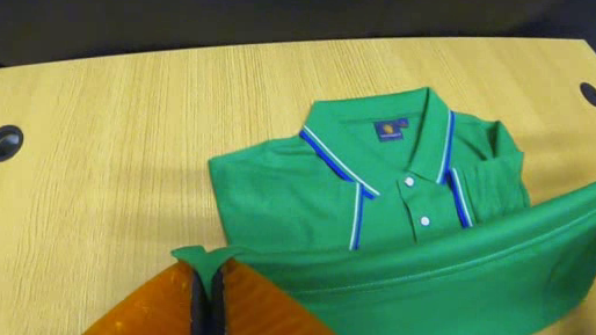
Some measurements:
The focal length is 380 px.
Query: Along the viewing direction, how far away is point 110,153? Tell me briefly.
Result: Close to 34.2 centimeters.
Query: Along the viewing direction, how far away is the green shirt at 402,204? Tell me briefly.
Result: Close to 32.9 centimeters.
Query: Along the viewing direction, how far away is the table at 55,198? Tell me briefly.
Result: Close to 30.9 centimeters.
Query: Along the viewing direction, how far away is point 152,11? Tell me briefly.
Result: Close to 32.7 centimeters.
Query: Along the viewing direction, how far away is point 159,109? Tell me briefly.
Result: Close to 37.4 centimeters.
